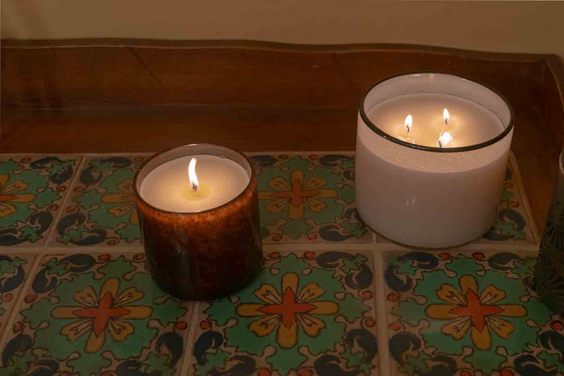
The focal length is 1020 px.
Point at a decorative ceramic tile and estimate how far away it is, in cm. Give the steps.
Pixel: (508, 216)
Edges: (377, 242), (527, 205)
Size in pixels = √((527 − 377)² + (242 − 205)²) = 154 px
Actual size ≈ 14.1 cm
Depth = focal length × actual size ÷ size in pixels = 1020 × 14.1 ÷ 154 = 93.4 cm
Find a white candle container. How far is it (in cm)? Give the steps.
Pixel: (431, 172)
Edges: (409, 245), (455, 75)
Size in pixels = √((455 − 409)² + (245 − 75)²) = 176 px
Actual size ≈ 14.9 cm
Depth = focal length × actual size ÷ size in pixels = 1020 × 14.9 ÷ 176 = 86.4 cm
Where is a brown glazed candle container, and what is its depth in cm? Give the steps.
Pixel: (201, 235)
Edges: (189, 145), (210, 298)
Size in pixels = √((210 − 189)² + (298 − 145)²) = 154 px
Actual size ≈ 12.6 cm
Depth = focal length × actual size ÷ size in pixels = 1020 × 12.6 ÷ 154 = 83.5 cm
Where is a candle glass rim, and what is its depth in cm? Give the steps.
Pixel: (435, 148)
Edges: (359, 111), (512, 123)
Size in pixels = √((512 − 359)² + (123 − 111)²) = 153 px
Actual size ≈ 12.6 cm
Depth = focal length × actual size ÷ size in pixels = 1020 × 12.6 ÷ 153 = 84.0 cm
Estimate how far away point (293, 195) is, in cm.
97.0
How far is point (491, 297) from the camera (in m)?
0.854
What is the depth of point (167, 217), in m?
0.799
